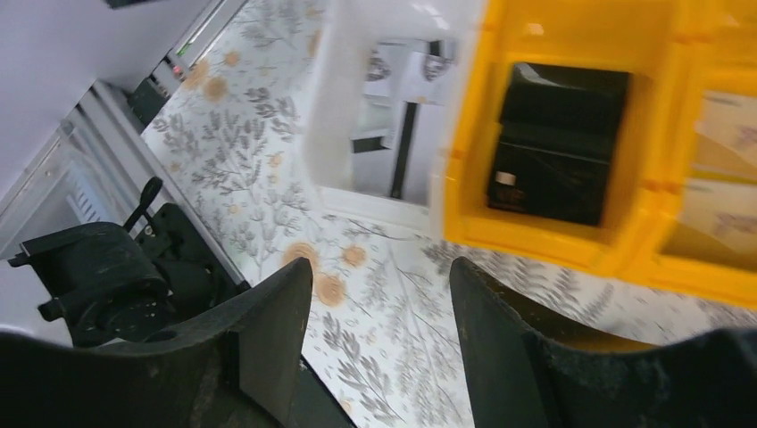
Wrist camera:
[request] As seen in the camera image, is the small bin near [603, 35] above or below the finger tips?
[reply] In the camera image, the small bin near [603, 35] is above the finger tips.
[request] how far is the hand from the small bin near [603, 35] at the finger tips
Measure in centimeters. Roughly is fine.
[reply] About 25 cm.
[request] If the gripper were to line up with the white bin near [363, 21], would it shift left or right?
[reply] Left for the white bin near [363, 21].
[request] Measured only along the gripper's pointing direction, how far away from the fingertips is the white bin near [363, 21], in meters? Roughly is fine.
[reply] 0.27 m or so.
